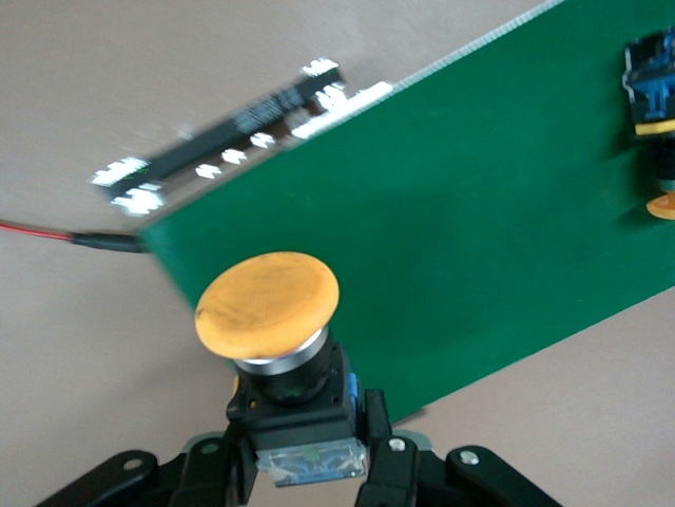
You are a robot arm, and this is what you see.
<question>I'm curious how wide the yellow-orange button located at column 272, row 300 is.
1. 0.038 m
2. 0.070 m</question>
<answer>1</answer>
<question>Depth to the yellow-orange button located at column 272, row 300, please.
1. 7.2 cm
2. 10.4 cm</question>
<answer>2</answer>
